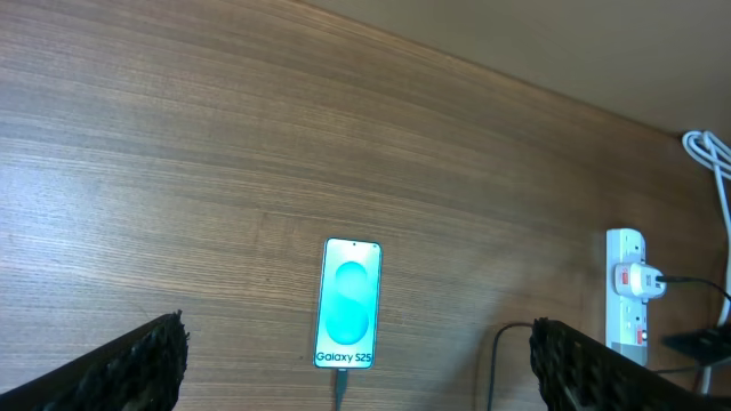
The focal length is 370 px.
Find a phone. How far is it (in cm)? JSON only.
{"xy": [351, 260], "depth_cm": 44.0}
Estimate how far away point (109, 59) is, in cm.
40.1
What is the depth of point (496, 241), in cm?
52.2
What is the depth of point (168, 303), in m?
0.379
